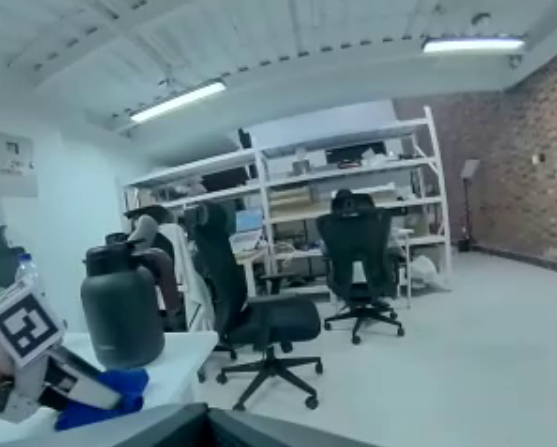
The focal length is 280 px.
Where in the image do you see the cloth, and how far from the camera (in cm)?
(124,404), 28.3 cm

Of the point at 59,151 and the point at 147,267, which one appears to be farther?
the point at 59,151

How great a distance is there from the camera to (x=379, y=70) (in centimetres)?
370.8

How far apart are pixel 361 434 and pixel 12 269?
2.061 m

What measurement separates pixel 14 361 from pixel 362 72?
4.409 meters

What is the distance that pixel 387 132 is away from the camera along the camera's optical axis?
3.453 meters

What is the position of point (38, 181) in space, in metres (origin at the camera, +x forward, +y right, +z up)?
(2.127, -2.272, 0.495)

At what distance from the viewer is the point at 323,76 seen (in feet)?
12.464

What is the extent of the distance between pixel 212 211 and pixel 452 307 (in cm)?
251.0

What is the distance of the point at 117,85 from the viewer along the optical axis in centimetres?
302.0

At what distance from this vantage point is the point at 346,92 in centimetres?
382.7

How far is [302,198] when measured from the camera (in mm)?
3345

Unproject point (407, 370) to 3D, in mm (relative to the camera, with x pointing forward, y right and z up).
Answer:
(1655, 872, -908)

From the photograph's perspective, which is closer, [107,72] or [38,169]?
[38,169]

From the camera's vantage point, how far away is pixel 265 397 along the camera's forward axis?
1527mm

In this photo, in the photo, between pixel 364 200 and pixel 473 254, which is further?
pixel 473 254

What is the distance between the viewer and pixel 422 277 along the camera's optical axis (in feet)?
10.348

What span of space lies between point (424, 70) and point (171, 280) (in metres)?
4.479
